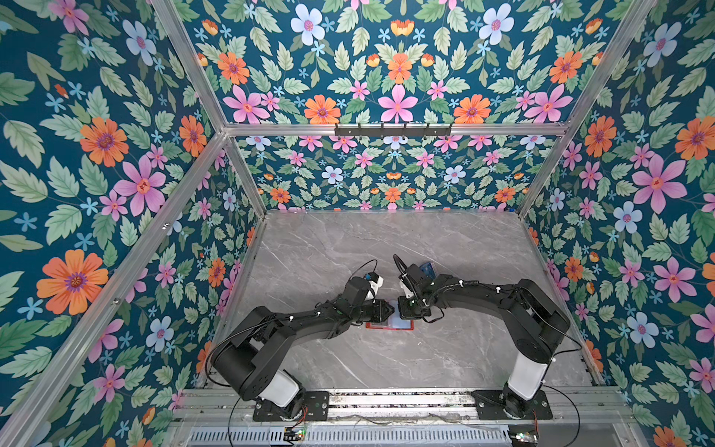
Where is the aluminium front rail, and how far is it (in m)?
(191, 410), 0.776 m
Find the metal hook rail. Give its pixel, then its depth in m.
(427, 132), 0.932 m
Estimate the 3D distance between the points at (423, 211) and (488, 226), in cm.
28.9
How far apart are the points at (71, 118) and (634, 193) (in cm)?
127.7
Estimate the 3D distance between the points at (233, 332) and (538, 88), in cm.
105.5
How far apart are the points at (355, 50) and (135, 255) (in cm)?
76.0
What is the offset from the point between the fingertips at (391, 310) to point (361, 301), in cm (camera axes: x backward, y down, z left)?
15.2, -6.4, 8.7
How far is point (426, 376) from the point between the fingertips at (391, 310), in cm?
21.7
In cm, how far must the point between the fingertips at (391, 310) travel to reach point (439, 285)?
26.1
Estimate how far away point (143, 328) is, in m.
0.669
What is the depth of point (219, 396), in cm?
79.3
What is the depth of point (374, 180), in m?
1.148
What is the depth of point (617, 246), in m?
0.783
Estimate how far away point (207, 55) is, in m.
0.788
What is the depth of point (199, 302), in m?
0.875
